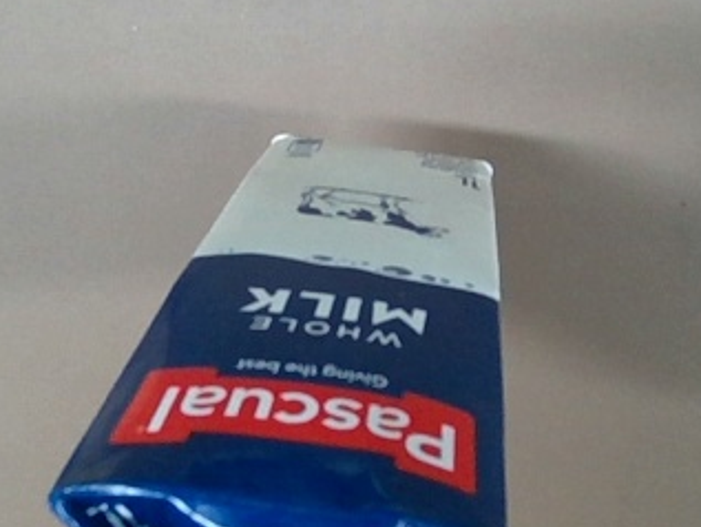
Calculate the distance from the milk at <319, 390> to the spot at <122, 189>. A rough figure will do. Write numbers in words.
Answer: thirty-two centimetres
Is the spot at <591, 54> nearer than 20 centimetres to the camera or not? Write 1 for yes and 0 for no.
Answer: 0
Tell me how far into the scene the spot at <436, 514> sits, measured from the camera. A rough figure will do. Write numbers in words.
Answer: twelve centimetres
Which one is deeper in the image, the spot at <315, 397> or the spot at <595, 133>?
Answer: the spot at <595, 133>
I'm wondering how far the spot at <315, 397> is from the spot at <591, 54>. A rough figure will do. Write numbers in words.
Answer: twenty-nine centimetres
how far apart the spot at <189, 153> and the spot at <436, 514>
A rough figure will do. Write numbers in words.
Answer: thirty-three centimetres
